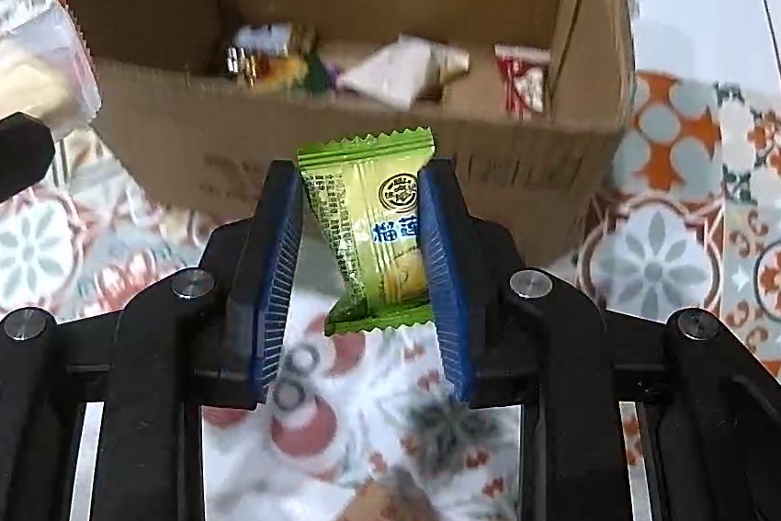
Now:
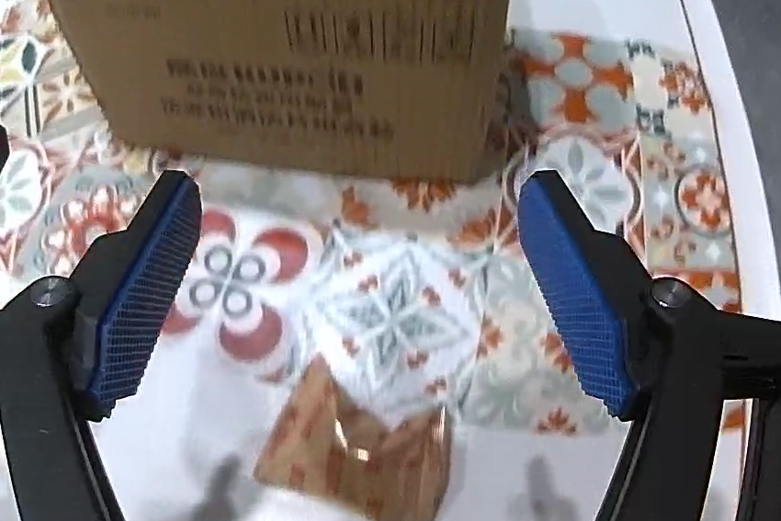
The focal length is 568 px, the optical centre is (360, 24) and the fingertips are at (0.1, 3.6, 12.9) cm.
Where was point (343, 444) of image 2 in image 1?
out of view
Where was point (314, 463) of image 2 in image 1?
out of view
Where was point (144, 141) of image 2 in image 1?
[181, 202]
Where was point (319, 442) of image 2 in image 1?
out of view
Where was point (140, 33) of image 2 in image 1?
[172, 125]
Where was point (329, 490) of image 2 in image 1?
out of view
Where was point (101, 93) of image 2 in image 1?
[128, 163]
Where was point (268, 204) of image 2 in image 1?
[322, 284]
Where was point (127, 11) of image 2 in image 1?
[158, 113]
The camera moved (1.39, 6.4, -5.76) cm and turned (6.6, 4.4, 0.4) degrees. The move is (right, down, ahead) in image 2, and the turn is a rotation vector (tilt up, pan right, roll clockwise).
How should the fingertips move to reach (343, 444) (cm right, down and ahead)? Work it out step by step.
In image 1: out of view, so can't triangulate
Depth by eye ≈ 18.1 cm
Right of the camera ≈ -0.7 cm
Down from the camera ≈ 16.8 cm
From the fingertips = (right, down, depth) − fingertips = (-0.7, 16.8, 18.1) − (0.1, 3.6, 12.9) = (-0.8, 13.2, 5.2) cm
Would closing now pinch that exact spot? no
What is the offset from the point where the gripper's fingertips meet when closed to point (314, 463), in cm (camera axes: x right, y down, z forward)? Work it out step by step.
In image 1: out of view, so can't triangulate
Depth by eye ≈ 18.0 cm
Right of the camera ≈ -1.9 cm
Down from the camera ≈ 17.9 cm
From the fingertips = (right, down, depth) − fingertips = (-1.9, 17.9, 18.0) − (0.1, 3.6, 12.9) = (-2.0, 14.3, 5.1) cm
Would closing now pinch that exact spot? no
